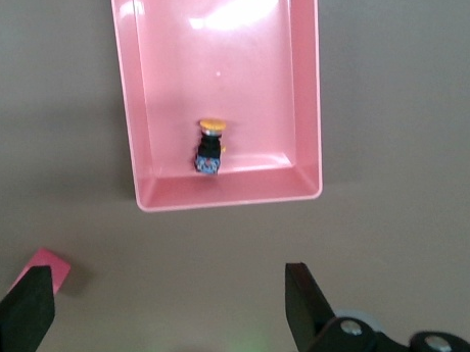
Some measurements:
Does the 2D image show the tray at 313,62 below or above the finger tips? Above.
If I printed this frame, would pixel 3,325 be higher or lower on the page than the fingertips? Lower.
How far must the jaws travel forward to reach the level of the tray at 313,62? 0.335 m.
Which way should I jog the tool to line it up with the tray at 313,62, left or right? Right.
